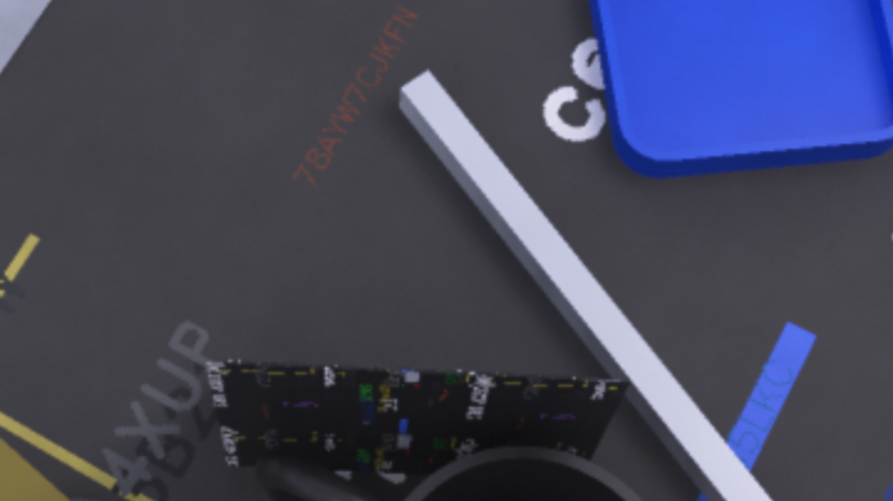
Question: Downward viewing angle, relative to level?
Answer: 70°

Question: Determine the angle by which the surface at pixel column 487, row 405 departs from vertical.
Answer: 0°

